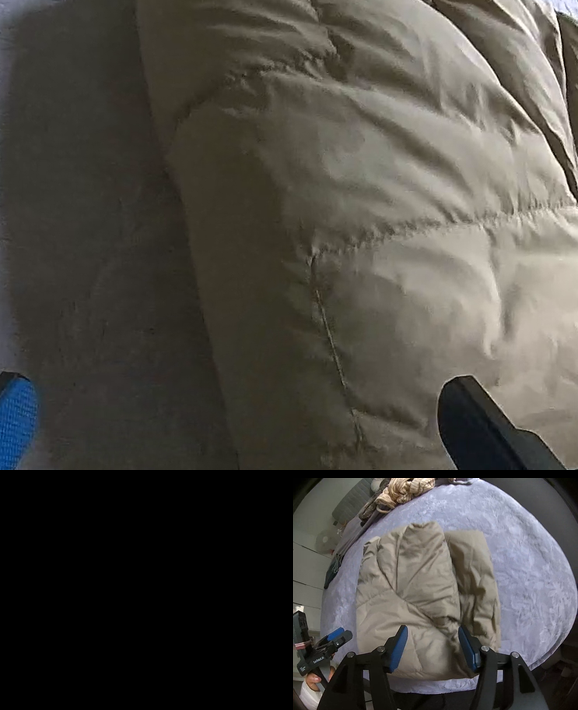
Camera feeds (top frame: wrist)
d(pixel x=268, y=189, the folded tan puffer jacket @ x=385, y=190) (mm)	38
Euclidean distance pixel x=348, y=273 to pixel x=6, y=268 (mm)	168
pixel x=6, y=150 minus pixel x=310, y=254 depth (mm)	75
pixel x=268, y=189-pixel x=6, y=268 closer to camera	pixel x=268, y=189
